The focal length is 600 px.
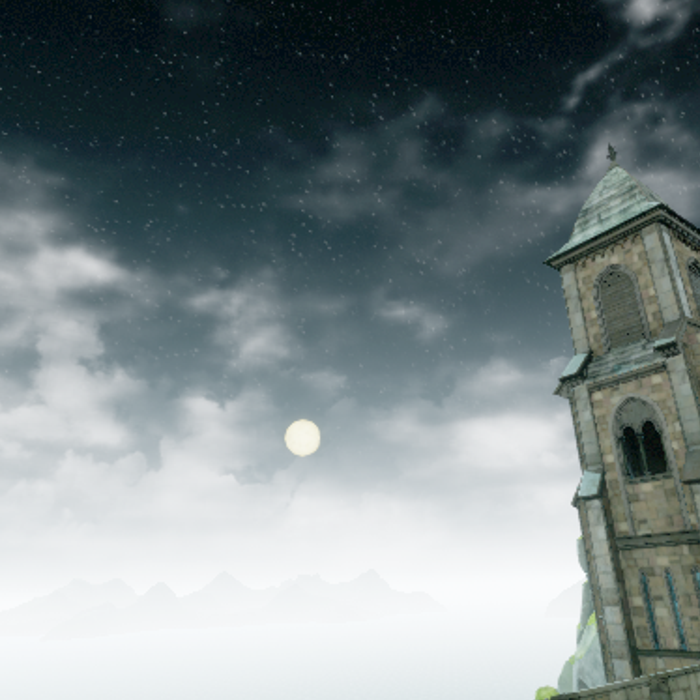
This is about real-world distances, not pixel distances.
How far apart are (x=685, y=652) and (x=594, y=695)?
1133 cm

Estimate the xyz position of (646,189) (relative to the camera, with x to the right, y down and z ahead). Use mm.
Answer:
(13892, -7540, 26756)

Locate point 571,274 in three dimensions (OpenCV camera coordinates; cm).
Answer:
(1029, -358, 2689)

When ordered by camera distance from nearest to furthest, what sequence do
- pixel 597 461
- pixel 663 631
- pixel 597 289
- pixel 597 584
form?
pixel 663 631 < pixel 597 584 < pixel 597 461 < pixel 597 289

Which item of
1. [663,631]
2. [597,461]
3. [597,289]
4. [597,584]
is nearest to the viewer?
[663,631]

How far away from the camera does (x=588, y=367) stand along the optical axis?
24847mm

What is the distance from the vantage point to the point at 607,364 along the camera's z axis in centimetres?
2410

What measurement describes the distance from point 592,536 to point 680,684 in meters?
10.2

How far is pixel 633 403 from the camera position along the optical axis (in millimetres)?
22708

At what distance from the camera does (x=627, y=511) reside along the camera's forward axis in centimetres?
2197

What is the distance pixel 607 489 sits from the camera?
75.0 feet

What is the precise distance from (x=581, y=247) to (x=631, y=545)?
41.8 ft

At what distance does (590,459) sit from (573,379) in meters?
3.27

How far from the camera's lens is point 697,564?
19761mm

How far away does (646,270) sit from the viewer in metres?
23.9

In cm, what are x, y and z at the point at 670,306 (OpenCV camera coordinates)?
(1267, -179, 2275)

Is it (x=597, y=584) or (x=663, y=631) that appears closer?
(x=663, y=631)

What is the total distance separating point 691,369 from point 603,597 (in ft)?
29.1

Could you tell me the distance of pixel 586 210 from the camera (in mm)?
28118

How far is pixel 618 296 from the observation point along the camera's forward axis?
24846 mm

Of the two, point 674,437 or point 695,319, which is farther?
point 695,319

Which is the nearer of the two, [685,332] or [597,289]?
[685,332]

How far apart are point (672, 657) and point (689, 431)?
747 cm
